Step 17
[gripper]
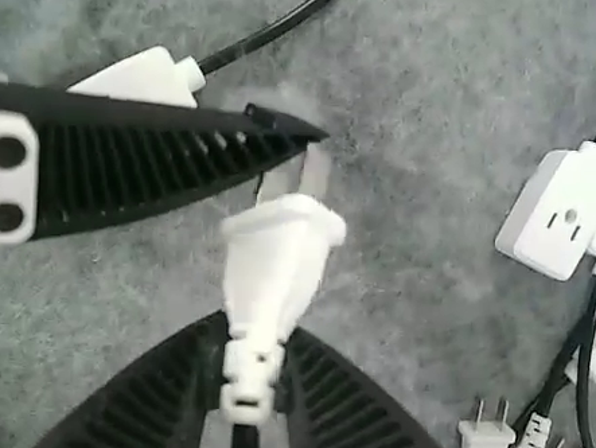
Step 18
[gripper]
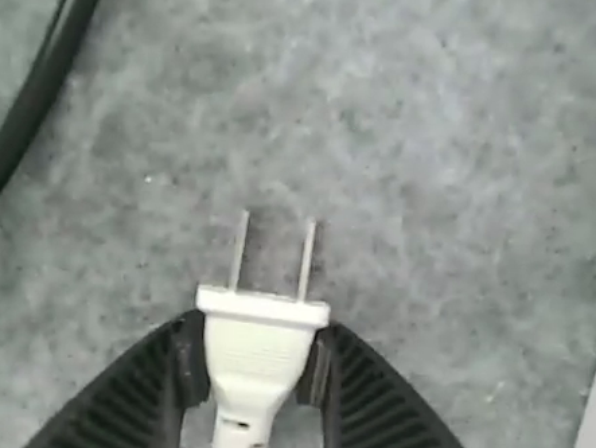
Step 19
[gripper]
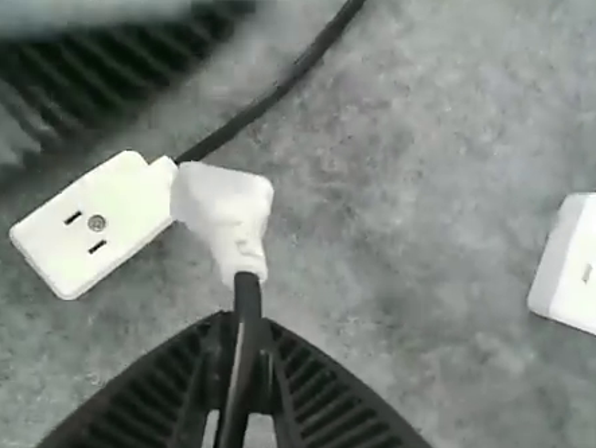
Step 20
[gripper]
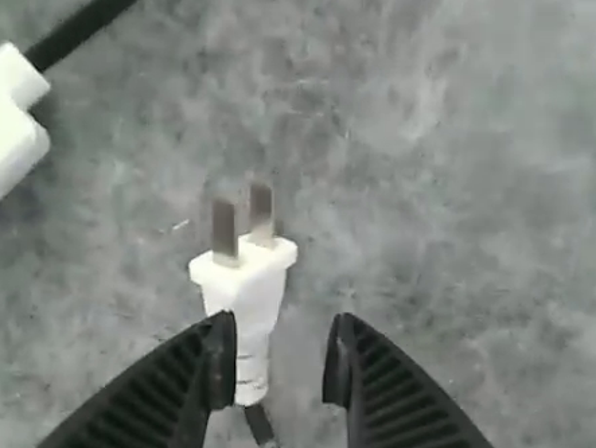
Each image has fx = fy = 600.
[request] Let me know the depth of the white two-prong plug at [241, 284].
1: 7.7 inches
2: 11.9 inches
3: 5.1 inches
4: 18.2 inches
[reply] 3
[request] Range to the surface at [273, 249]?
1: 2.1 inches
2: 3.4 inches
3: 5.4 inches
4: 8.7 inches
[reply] 3
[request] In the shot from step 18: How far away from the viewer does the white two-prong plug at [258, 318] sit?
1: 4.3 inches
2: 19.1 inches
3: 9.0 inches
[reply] 1
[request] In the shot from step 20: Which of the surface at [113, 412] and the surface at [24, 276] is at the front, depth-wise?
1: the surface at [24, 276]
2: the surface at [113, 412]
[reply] 2
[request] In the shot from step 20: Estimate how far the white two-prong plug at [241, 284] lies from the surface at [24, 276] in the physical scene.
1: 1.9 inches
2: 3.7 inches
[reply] 1
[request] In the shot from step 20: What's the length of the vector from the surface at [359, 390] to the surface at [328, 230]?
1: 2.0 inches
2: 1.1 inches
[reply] 1
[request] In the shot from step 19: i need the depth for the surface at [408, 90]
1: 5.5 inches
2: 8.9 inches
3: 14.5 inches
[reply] 2
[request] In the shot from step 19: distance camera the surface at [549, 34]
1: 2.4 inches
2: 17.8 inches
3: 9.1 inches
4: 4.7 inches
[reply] 3
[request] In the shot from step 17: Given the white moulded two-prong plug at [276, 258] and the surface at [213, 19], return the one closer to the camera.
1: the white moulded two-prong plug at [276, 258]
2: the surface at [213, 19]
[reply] 1
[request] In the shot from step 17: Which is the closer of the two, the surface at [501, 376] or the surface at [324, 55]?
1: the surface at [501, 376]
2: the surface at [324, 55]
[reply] 2
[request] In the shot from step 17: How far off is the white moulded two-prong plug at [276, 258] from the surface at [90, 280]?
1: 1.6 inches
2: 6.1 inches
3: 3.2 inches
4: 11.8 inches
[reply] 2
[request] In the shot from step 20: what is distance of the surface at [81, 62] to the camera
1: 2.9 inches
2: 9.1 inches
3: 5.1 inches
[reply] 3
